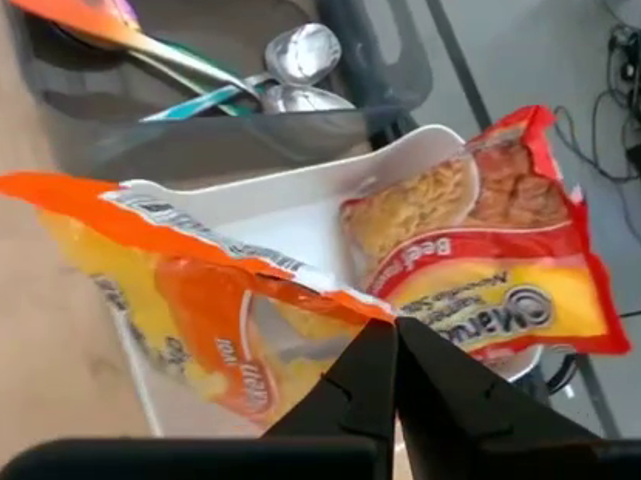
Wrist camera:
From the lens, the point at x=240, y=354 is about 127 millimetres away.
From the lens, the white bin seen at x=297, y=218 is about 299 millimetres away.
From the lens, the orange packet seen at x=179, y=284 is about 122 millimetres away.
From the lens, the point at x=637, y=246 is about 1900 millimetres away.
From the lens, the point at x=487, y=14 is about 1881 millimetres away.
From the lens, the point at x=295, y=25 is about 347 millimetres away.
